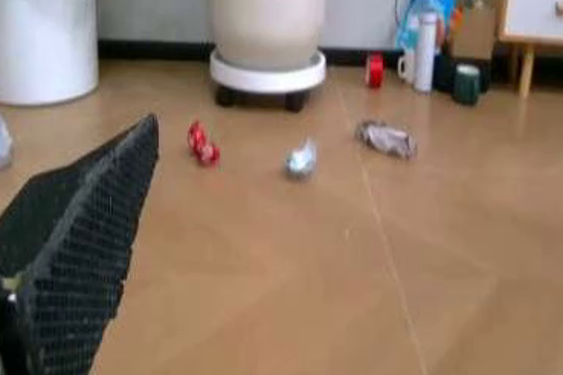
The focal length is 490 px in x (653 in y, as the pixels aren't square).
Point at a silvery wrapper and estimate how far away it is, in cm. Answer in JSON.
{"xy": [385, 139], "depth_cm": 135.7}
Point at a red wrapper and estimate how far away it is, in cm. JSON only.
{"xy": [200, 142], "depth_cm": 126.0}
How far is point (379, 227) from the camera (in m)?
1.053
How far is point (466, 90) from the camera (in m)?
1.725
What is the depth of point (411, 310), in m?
0.845
